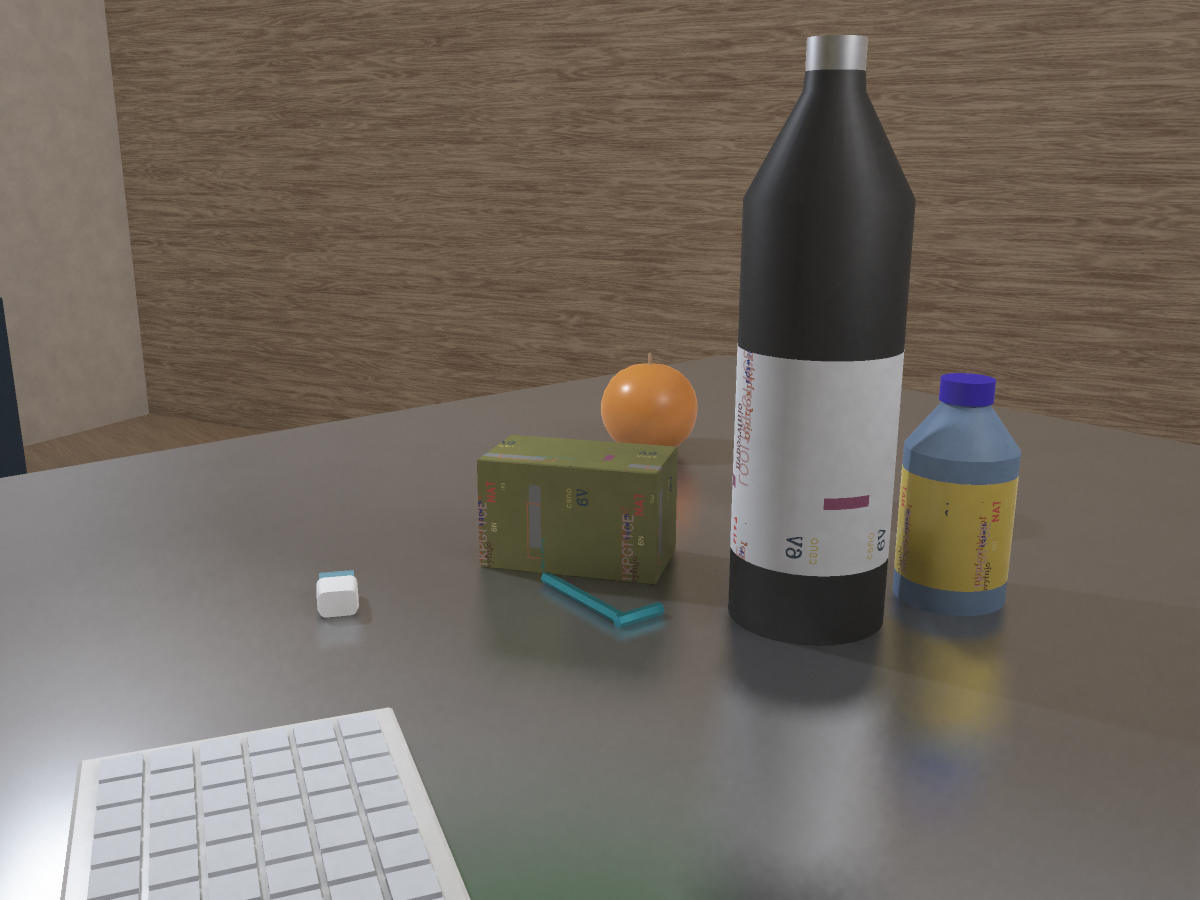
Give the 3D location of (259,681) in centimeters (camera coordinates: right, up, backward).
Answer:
(-17.0, -11.6, -55.1)

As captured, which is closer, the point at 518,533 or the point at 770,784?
the point at 770,784

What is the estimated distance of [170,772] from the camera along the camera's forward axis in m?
0.440

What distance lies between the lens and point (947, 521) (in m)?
0.617

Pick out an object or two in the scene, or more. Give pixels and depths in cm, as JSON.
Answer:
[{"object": "plug", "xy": [337, 594], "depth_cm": 62.1}, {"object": "box", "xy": [578, 508], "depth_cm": 67.2}]

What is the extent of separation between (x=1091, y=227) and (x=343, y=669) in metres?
2.701

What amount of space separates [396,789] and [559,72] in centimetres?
317.3

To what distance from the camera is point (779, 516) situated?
0.579 meters

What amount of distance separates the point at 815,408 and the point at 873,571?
0.329ft

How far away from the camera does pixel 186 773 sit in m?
0.439

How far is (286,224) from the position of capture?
12.935ft

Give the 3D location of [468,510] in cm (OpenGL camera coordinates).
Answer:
(-9.7, -4.4, -80.9)

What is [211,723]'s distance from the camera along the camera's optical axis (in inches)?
20.10

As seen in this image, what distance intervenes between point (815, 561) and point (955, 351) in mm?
2598

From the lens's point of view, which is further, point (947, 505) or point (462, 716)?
point (947, 505)

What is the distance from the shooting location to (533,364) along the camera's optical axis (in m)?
3.621

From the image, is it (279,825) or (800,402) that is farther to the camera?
(800,402)

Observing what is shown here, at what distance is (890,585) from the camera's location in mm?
673
